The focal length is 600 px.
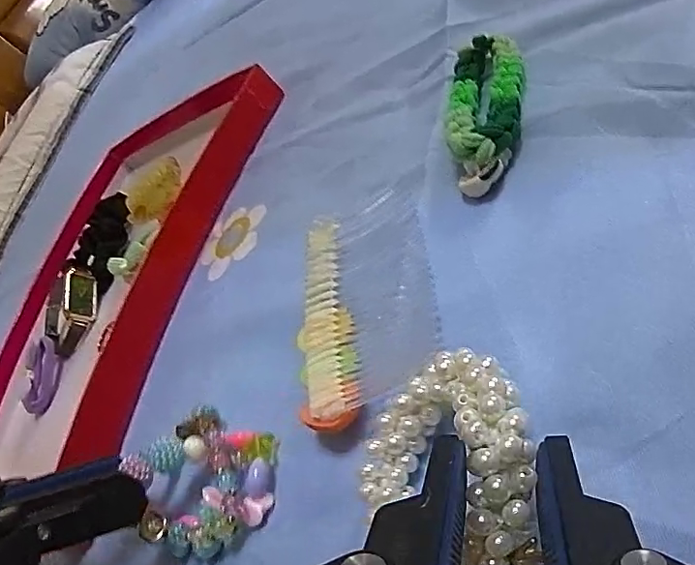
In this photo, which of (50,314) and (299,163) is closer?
(299,163)

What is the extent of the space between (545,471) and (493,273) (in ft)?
0.280

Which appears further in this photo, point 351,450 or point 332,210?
point 332,210

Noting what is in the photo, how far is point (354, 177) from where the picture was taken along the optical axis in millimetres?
254

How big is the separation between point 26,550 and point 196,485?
0.229 ft

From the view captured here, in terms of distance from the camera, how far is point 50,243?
21.70 inches

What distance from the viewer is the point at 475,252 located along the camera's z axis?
0.606ft

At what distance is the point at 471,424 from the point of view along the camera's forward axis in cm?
13.2

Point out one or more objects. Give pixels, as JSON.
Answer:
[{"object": "pearl bracelet", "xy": [466, 415]}]

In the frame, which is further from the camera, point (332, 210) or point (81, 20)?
point (81, 20)

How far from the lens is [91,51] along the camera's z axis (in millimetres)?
866

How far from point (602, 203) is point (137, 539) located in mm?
215

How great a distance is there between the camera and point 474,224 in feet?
0.630

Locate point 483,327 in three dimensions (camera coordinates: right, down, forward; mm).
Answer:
(39, 13, 167)

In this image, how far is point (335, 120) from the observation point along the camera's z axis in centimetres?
29.4

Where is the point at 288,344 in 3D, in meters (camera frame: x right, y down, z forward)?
(-0.022, 0.023, 0.220)

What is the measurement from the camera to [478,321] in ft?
0.555

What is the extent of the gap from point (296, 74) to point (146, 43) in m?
0.504
